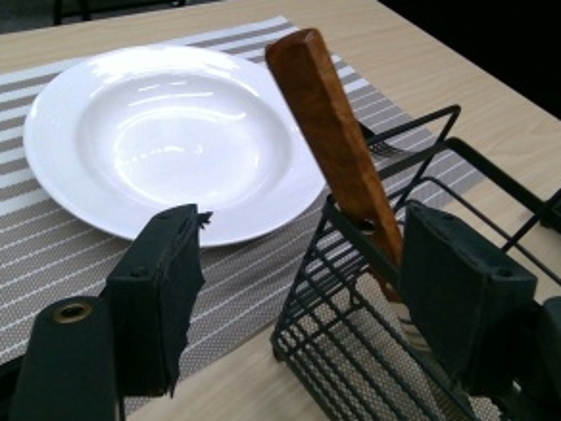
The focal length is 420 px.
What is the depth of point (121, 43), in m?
0.409
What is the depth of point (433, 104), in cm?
43.6
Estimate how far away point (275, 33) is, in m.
0.471
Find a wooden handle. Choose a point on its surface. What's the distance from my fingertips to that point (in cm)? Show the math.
Where the fingertips would meet: at (302, 245), depth ≈ 11.4 cm
Wooden handle: at (298, 60), depth ≈ 11.2 cm
Forward = object depth − fingertip depth = 11.2 − 11.4 = -0.2 cm
Right of the fingertips ≈ -0.1 cm
Down from the fingertips ≈ -5.0 cm
Straight-line distance = √(forward² + right² + down²) = √((-0.2)² + (-0.1)² + (-5.0)²) = 5.0 cm
